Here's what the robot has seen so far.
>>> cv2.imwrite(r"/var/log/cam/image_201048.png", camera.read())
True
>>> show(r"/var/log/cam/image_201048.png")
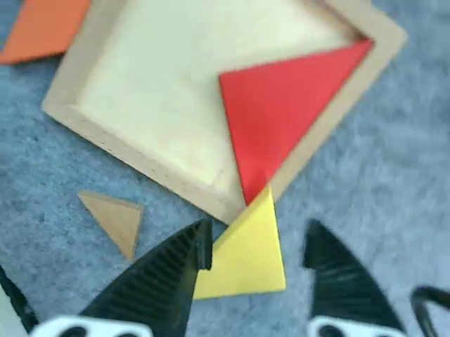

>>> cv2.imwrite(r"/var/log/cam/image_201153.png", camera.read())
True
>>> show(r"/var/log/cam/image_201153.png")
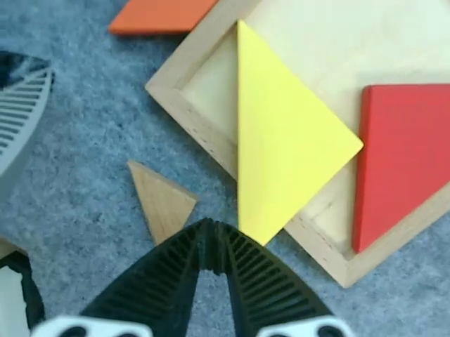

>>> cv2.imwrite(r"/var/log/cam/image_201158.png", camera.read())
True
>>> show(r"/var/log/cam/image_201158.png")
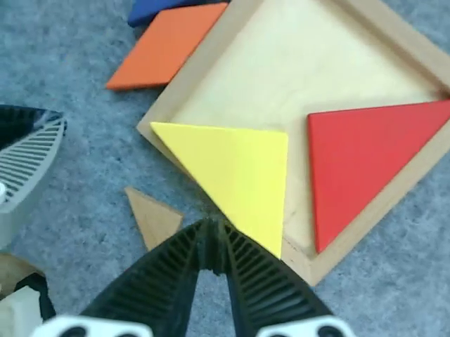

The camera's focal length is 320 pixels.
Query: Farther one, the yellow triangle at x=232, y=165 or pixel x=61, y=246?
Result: Pixel x=61, y=246, it's more distant.
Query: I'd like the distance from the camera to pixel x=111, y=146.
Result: Around 17.2 cm.
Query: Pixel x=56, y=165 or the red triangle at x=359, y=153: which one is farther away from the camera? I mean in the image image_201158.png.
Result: Pixel x=56, y=165 is the more distant one.
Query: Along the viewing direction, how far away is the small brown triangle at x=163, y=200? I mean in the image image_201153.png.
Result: Looks like 13.4 cm.
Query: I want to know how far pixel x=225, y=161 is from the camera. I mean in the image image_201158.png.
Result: 15.5 cm or so.
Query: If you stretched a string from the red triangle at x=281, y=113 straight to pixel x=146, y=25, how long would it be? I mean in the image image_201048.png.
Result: Looks like 7.3 cm.
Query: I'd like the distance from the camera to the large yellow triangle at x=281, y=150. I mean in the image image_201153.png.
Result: 12.3 cm or so.
